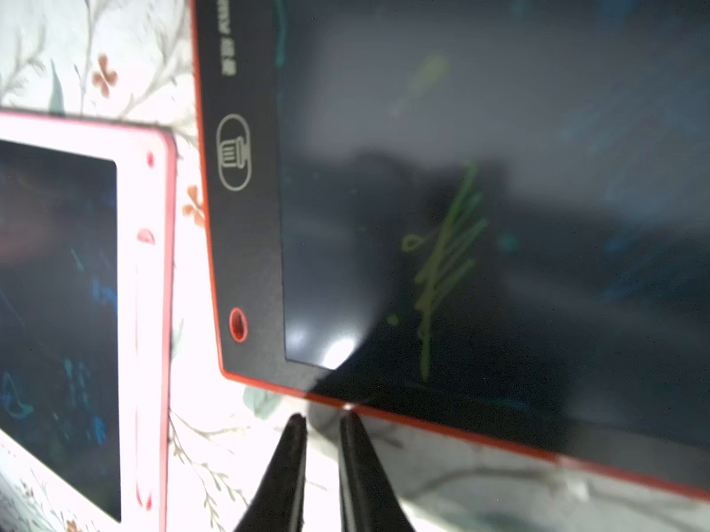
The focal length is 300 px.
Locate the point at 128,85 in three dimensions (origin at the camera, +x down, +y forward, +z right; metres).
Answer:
(-0.059, 0.097, -0.080)

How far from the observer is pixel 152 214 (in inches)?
3.89

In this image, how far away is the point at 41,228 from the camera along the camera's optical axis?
4.66 inches

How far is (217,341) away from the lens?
0.101 metres

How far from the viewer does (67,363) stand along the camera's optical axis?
12.9 centimetres

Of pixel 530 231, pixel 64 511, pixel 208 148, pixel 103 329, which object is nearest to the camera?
pixel 530 231

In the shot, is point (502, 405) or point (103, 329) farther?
point (103, 329)

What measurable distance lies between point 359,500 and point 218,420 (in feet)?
0.238

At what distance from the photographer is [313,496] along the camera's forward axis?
103mm

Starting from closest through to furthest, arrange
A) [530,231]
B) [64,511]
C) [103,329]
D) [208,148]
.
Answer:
1. [530,231]
2. [208,148]
3. [103,329]
4. [64,511]

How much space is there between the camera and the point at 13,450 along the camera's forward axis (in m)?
0.165

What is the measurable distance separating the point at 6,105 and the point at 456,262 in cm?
19.9

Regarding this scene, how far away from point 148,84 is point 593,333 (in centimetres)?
14.2

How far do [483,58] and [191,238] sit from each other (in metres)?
0.097

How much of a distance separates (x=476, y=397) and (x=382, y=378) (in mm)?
23

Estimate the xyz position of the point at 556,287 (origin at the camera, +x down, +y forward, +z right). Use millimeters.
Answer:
(4, 67, 42)

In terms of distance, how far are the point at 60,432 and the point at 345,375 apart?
0.167 m

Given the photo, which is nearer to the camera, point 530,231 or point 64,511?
point 530,231

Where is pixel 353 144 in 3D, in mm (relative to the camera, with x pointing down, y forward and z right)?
(-28, 73, -1)

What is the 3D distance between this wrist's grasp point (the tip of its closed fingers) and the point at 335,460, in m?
0.011

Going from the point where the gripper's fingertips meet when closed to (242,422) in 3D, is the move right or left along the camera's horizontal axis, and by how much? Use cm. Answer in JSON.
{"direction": "left", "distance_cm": 3.4}

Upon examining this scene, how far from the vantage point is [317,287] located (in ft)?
0.278

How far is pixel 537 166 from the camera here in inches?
2.50

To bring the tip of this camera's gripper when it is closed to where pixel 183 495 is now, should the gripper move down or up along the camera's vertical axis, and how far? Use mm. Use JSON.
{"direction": "down", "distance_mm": 45}

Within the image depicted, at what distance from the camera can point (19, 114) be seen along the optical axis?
0.118 m

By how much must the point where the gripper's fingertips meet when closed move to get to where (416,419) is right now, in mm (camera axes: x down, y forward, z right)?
(-10, -12, 25)
